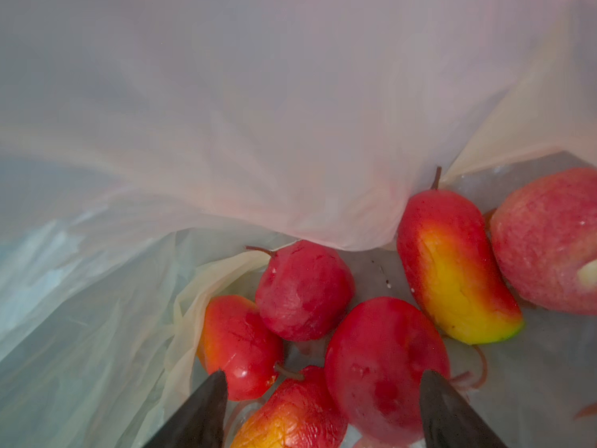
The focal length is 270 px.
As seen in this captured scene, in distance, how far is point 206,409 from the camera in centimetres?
7.9

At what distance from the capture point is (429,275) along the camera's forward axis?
0.144m

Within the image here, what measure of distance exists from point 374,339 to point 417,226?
65mm

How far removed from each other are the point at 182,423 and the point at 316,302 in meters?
0.096

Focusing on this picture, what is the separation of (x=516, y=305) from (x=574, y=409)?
1.84 inches

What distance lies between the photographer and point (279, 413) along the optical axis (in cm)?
14.4

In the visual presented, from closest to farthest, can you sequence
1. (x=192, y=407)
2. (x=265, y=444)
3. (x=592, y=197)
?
(x=192, y=407) < (x=592, y=197) < (x=265, y=444)

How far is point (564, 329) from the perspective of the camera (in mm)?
126

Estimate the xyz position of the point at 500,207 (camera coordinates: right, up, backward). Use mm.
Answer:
(112, 8, -139)

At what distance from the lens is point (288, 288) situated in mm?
160

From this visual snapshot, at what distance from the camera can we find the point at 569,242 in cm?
10.9

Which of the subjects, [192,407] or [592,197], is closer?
[192,407]

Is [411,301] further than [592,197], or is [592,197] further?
[411,301]

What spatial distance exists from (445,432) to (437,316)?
0.082m

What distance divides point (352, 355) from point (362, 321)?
16 mm

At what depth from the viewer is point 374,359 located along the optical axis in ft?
0.411

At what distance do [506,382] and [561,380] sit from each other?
0.024 m

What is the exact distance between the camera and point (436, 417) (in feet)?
0.253

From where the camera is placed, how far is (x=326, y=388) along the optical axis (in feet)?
0.469

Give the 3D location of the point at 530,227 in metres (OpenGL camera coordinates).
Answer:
(0.113, -0.002, -0.121)

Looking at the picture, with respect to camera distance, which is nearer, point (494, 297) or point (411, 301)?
point (494, 297)

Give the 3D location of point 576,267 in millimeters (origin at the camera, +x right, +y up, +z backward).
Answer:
(124, -18, -108)

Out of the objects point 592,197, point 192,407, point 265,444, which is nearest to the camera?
point 192,407
